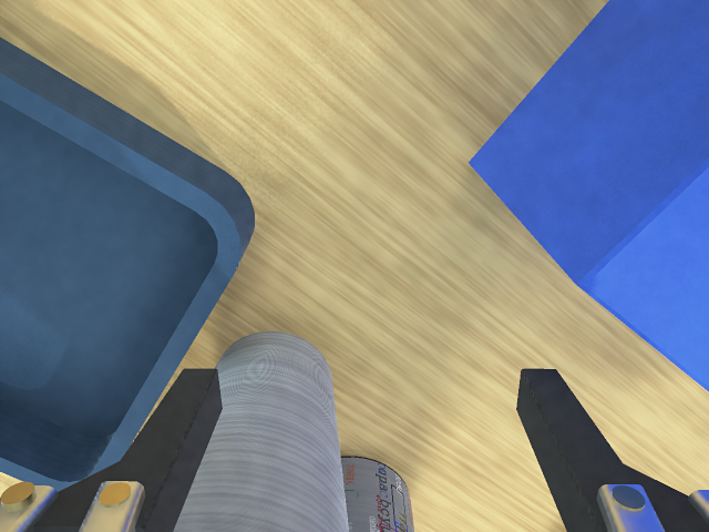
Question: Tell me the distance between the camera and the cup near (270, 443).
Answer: 143 mm

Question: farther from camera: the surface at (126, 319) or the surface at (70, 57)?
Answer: the surface at (126, 319)

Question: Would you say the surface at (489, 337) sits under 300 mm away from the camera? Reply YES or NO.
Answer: YES

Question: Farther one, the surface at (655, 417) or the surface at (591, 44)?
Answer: the surface at (655, 417)

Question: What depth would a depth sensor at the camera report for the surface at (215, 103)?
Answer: 174 mm

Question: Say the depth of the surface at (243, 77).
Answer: 171 mm

